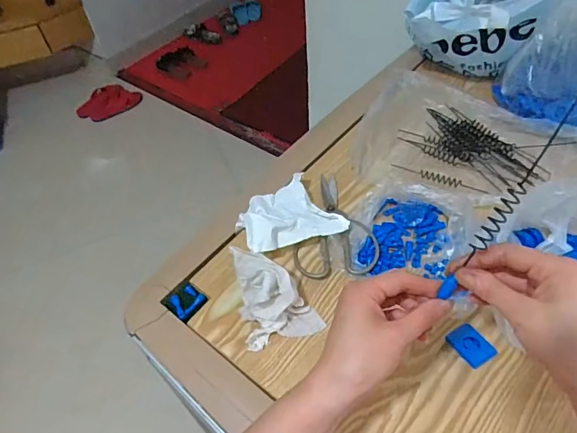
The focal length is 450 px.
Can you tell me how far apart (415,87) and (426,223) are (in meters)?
0.290

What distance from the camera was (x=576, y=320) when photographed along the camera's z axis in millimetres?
281

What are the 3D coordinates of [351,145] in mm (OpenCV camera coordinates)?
(101, -114, 716)

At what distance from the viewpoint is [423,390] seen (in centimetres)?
47.3

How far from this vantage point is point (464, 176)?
656 millimetres

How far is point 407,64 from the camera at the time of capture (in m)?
0.948

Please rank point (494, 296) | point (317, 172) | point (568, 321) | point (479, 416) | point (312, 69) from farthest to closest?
point (312, 69)
point (317, 172)
point (479, 416)
point (494, 296)
point (568, 321)

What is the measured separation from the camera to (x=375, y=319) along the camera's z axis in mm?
331

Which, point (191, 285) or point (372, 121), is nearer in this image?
point (191, 285)

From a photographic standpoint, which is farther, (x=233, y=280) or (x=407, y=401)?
(x=233, y=280)

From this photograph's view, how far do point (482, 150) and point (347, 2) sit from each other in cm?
85.7

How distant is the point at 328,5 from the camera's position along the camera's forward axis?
1.365m

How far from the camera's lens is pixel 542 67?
0.651 meters

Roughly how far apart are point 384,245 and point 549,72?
0.358 meters

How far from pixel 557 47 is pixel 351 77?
84.8cm

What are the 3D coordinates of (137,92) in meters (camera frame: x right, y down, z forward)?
(-0.876, -0.716, 2.589)

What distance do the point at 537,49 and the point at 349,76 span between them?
83.1 centimetres

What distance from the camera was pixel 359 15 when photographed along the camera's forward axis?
4.442 feet

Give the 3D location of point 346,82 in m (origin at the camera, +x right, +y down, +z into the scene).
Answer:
(0.187, -0.434, 1.444)

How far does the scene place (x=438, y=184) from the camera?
25.72 inches

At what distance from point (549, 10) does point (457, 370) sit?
1.619 ft

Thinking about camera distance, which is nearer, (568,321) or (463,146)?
(568,321)

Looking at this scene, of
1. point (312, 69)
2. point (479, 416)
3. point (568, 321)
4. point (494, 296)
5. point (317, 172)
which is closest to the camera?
point (568, 321)
